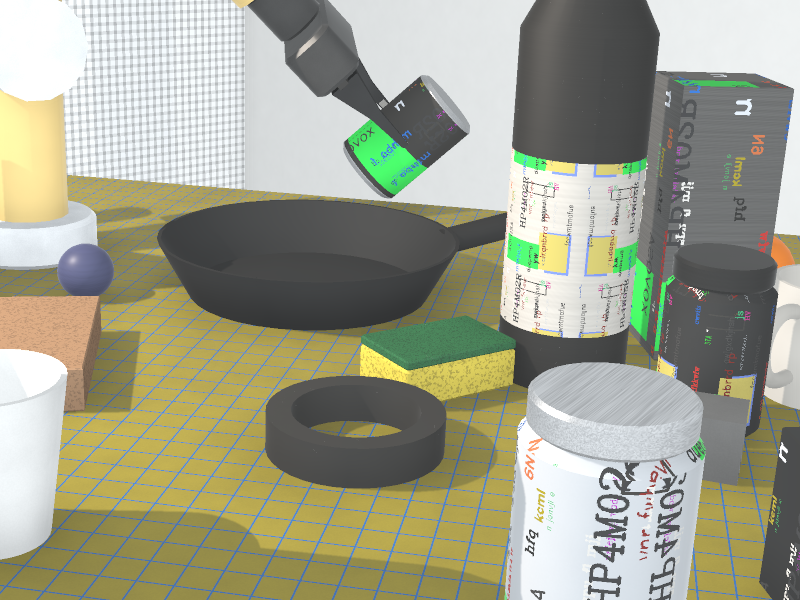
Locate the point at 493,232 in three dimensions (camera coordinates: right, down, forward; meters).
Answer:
(0.078, -0.056, 1.043)

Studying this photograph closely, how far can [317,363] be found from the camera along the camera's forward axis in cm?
85.9

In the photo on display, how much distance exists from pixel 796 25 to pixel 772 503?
2.692 metres

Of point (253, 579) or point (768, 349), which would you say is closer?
point (253, 579)

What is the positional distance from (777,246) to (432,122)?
0.377 metres

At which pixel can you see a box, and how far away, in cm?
(706, 176), 85.0 cm

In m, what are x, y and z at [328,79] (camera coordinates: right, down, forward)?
(-0.065, -0.200, 1.133)

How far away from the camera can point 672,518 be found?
47.7 cm

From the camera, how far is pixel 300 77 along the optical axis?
44.74 inches

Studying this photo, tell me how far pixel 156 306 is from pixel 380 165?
33.5 centimetres

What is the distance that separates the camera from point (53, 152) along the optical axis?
3.396ft

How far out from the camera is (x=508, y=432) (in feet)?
2.504

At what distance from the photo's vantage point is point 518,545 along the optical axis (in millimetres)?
502

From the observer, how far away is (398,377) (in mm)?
788

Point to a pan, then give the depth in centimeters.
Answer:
(315, 255), 109.0 centimeters

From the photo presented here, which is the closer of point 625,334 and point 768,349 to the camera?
point 768,349

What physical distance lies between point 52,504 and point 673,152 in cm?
47.1

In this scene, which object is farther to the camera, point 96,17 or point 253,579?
point 96,17

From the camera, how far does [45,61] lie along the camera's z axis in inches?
39.05
